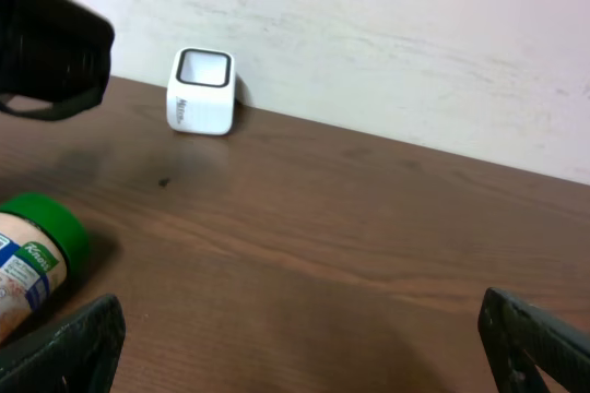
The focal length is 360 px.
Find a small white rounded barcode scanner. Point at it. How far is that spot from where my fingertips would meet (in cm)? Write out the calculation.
Where the fingertips would meet: pixel (294, 325), depth ~ 9.5 cm
Small white rounded barcode scanner: pixel (202, 78), depth ~ 49.0 cm
Ahead = object depth - fingertip depth = 49.0 - 9.5 = 39.5 cm
Right of the fingertips ~ -12.8 cm
Down from the fingertips ~ -19.7 cm
Distance = sqrt(ahead**2 + right**2 + down**2) = sqrt(39.5**2 + (-12.8)**2 + (-19.7)**2) = 46.0 cm
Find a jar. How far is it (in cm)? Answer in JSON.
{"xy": [20, 249], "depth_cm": 21.1}
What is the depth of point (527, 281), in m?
0.349
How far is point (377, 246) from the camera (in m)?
0.357
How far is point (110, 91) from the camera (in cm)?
56.6
